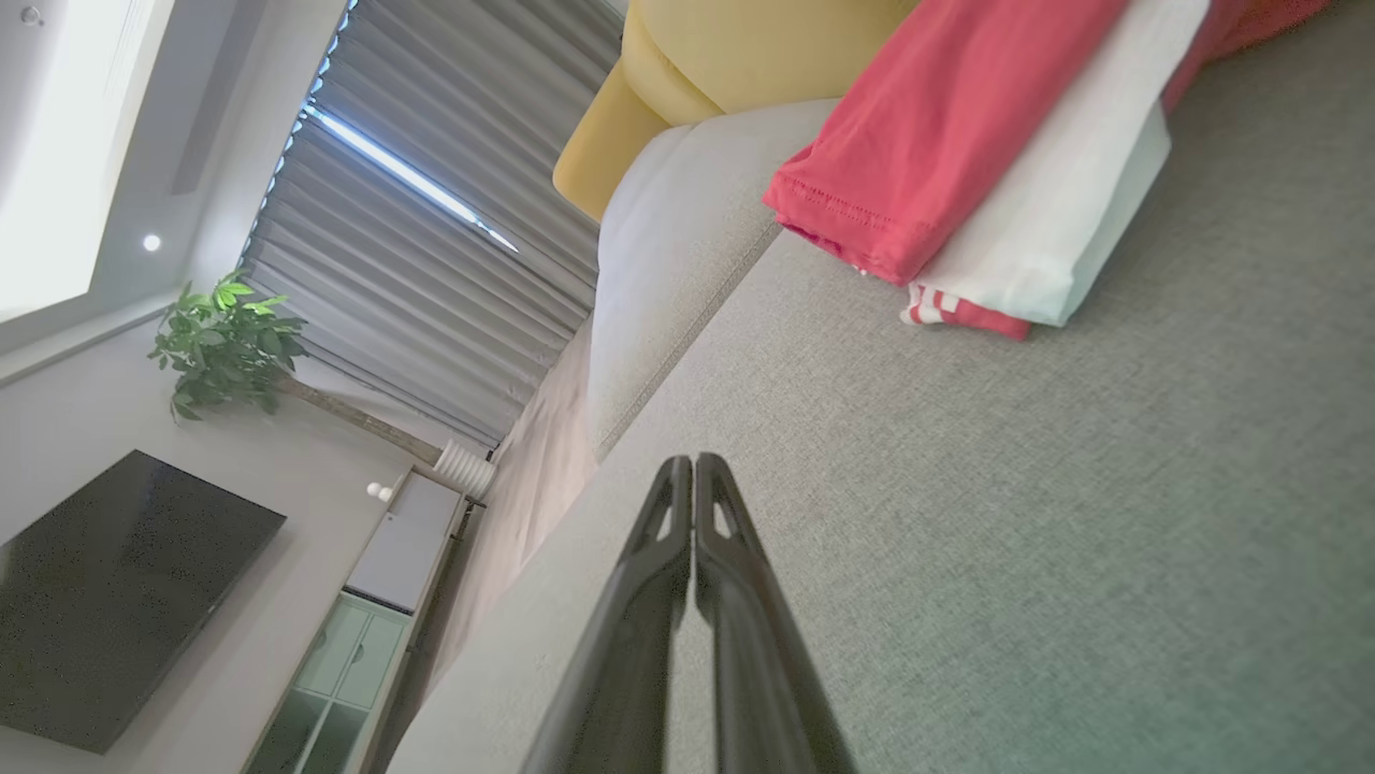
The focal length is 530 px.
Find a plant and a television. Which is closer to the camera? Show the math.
Plant: pixel (220, 344), depth ≈ 276.5 cm
Television: pixel (119, 602), depth ≈ 188.2 cm
Comparison: 188.2 < 276.5
Closer: television
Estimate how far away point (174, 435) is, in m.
2.607
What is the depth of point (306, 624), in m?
2.344
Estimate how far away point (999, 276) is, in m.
0.166
